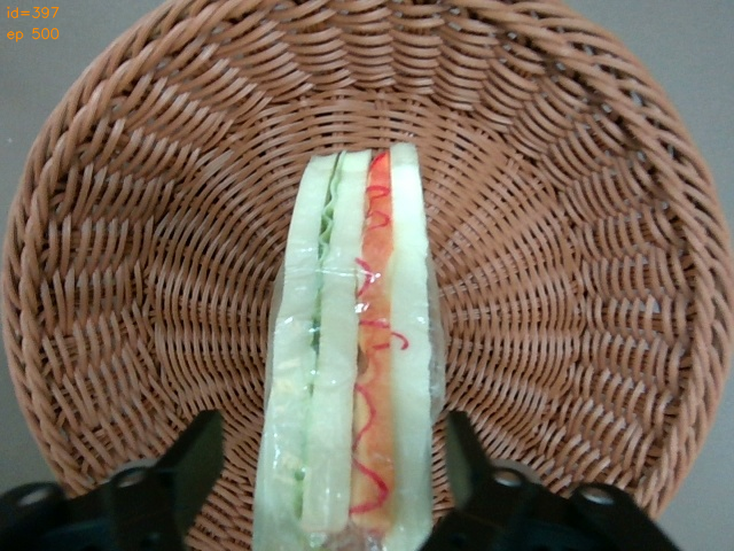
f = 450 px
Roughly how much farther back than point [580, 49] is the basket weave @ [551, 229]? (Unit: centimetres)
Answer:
Roughly 5.2 cm farther from the camera.
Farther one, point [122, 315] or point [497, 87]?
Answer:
Point [122, 315] is deeper.
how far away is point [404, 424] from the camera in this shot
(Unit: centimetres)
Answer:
About 12.5 cm from the camera.
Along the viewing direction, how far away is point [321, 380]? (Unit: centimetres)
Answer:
Approximately 12.9 cm.
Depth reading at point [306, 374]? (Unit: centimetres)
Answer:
It's roughly 13.1 cm from the lens.
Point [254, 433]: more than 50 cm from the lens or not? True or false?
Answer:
false
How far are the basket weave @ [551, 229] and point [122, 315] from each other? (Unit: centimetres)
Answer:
Looks like 21.0 cm.
